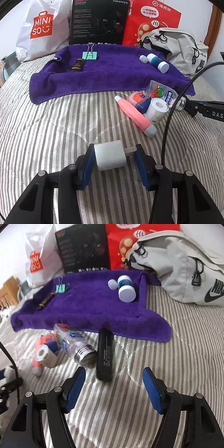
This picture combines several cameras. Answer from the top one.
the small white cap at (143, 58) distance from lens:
11.3 in
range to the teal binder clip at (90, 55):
10.0 in
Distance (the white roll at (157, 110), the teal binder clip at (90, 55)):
9.5 in
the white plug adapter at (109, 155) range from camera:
3.8 in
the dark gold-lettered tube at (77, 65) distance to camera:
8.6 in
